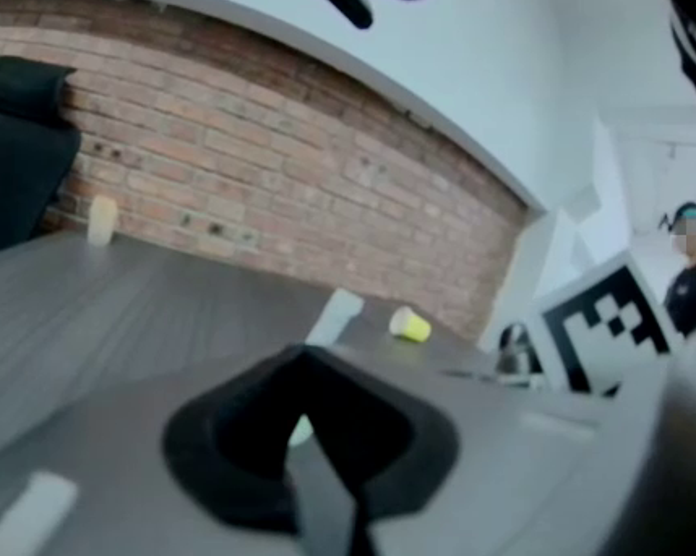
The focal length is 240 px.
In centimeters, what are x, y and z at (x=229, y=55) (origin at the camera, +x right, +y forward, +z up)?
(-29.1, 42.1, 57.7)

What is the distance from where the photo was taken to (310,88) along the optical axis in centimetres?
55.2

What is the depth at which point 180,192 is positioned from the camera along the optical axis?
504 millimetres

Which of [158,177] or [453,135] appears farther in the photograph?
[453,135]

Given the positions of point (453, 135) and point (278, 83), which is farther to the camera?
point (453, 135)

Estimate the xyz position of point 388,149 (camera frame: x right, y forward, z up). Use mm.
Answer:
(145, 730, 408)

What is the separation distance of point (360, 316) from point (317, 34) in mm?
718

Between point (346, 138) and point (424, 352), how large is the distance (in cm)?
61.5

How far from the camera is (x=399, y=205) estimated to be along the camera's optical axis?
0.820m

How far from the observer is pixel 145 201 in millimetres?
469

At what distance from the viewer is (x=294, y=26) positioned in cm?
37.3

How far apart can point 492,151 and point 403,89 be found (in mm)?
438

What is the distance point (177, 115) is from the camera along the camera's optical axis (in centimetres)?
42.8

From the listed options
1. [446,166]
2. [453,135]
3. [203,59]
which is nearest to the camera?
[203,59]

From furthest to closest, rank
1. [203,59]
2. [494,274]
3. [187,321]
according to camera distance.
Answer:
[494,274] > [203,59] > [187,321]

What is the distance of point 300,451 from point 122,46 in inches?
36.23

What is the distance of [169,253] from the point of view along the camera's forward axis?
19.79 inches

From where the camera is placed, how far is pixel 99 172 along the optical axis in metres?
0.384

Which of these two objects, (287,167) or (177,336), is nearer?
(177,336)

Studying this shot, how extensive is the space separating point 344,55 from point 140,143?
0.583 metres

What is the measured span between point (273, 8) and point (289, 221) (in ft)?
1.842

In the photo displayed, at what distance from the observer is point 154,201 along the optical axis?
481 millimetres

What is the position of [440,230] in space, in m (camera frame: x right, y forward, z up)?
(0.367, 0.950, 0.174)
